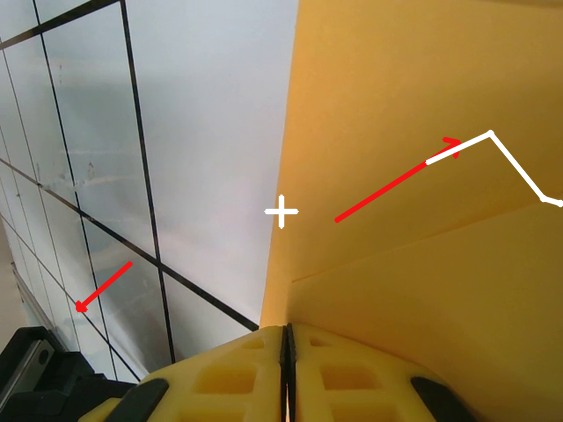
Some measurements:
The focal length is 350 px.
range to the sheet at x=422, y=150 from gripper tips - 2.4 inches.
